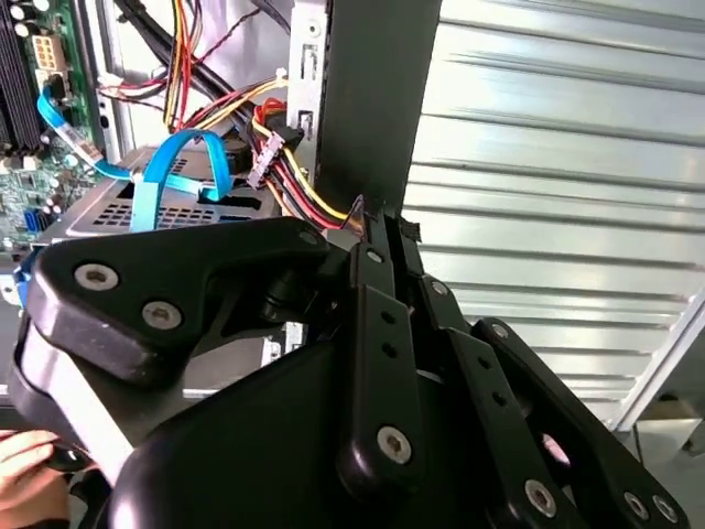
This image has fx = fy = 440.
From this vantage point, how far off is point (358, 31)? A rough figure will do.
It's about 15 centimeters away.
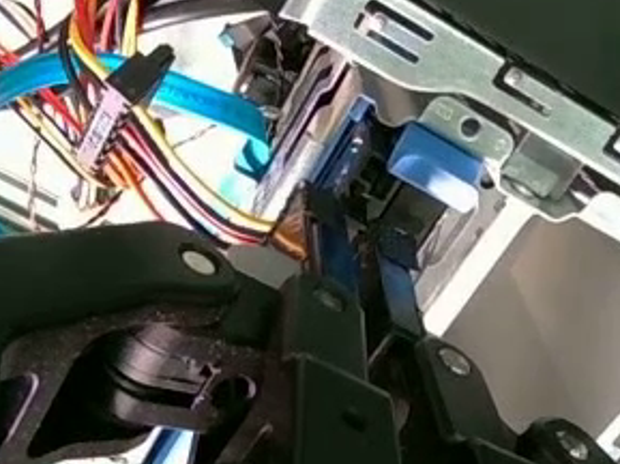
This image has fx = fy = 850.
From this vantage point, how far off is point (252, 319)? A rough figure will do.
It's about 12 centimeters away.
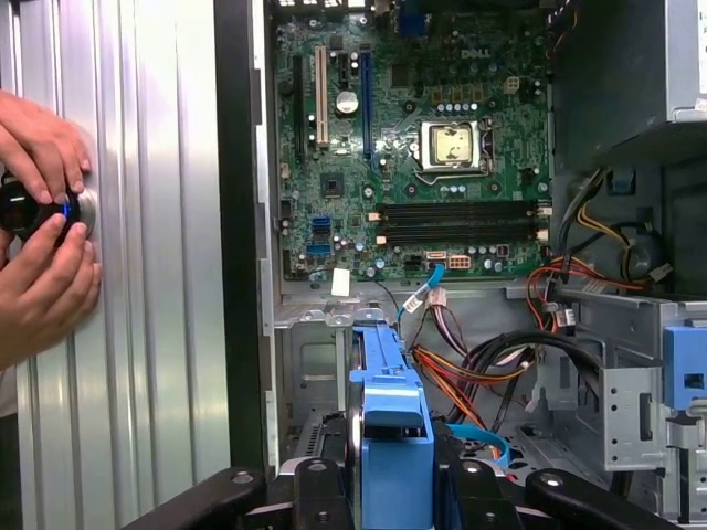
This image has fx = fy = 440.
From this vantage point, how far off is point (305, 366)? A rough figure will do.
It's about 42 centimeters away.
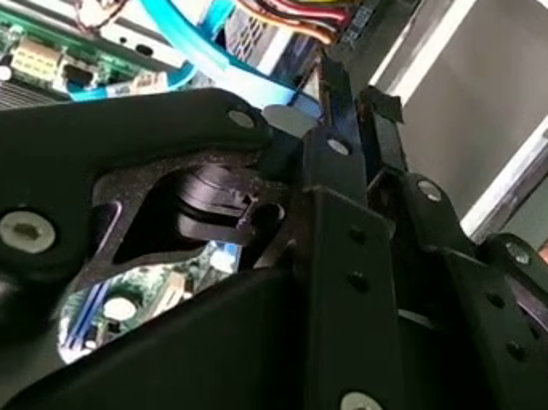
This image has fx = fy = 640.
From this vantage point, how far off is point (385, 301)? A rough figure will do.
It's about 8 centimeters away.
